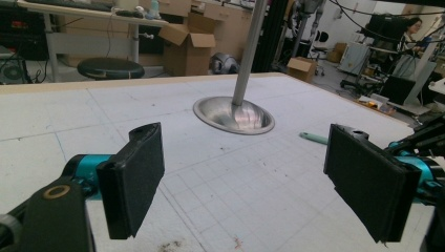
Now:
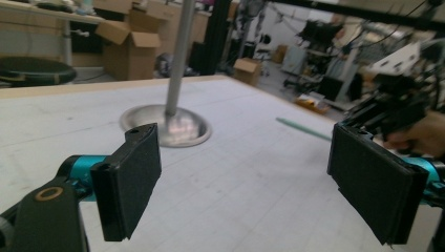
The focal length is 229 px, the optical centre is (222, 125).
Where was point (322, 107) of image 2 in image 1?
[386, 110]
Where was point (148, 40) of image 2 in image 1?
[204, 40]
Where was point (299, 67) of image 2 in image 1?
[360, 67]
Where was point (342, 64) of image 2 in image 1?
[415, 62]
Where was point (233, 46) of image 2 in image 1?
[286, 45]
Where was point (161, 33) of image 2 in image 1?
[216, 33]
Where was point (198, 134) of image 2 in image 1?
[262, 125]
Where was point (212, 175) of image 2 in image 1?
[278, 161]
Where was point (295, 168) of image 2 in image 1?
hidden
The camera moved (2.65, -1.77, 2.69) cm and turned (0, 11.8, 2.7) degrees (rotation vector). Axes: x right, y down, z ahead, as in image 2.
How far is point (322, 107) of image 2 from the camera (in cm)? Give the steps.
Match in image 1: (386, 110)
Lens distortion: small
Without the rotation = (386, 110) rotated by (0, -11.8, -2.7) degrees = (322, 106)
Parallax in y = 106 - 107 = -1 px, too small to triangulate
Depth by eye ≈ 297.4 cm
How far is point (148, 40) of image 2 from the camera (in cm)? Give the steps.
Match in image 1: (204, 40)
Lens distortion: small
Without the rotation = (204, 40) rotated by (0, -11.8, -2.7) degrees = (151, 39)
Parallax in x = 151 - 148 = 3 px, too small to triangulate
Depth by eye ≈ 213.0 cm
